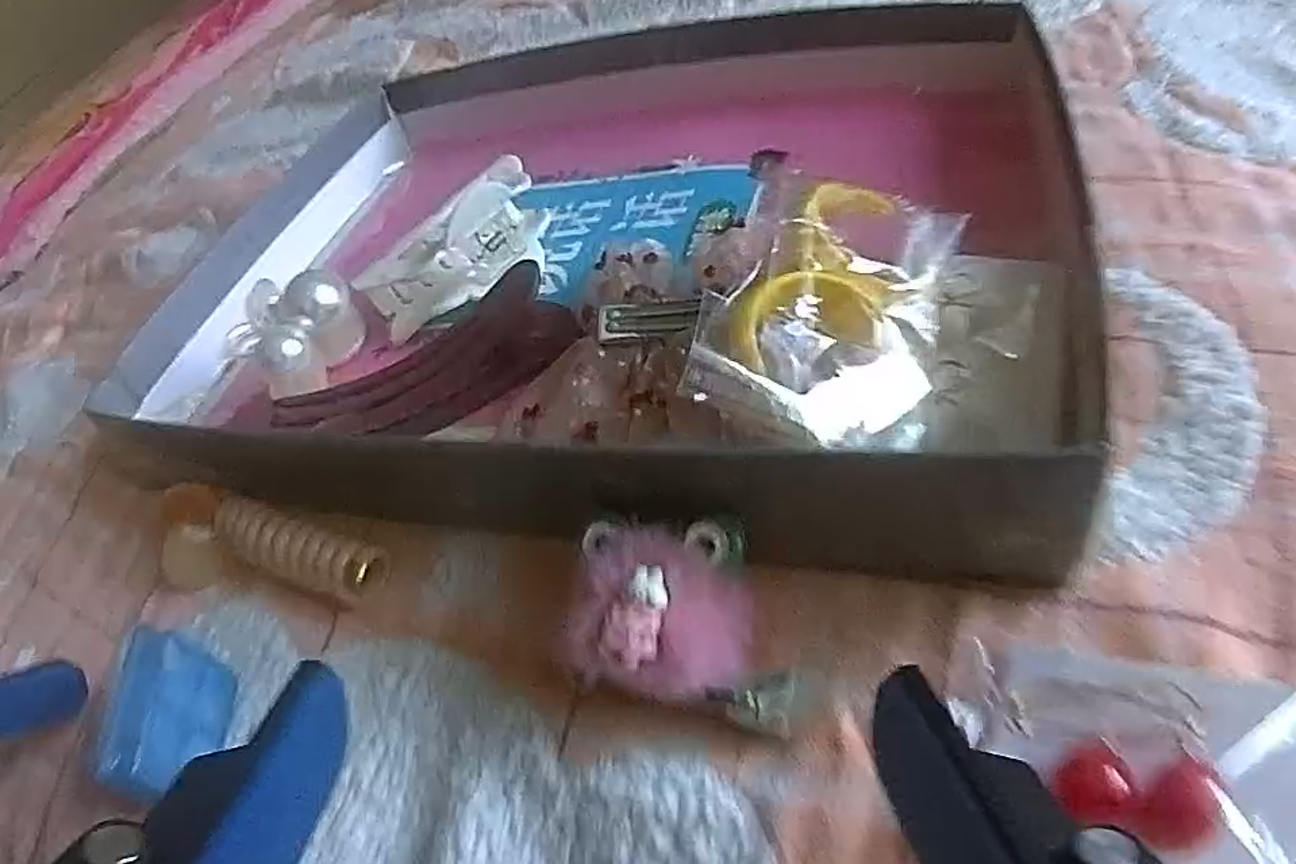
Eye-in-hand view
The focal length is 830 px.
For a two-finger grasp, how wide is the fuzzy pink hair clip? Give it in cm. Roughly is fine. approx. 4 cm
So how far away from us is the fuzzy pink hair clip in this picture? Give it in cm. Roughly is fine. approx. 15 cm
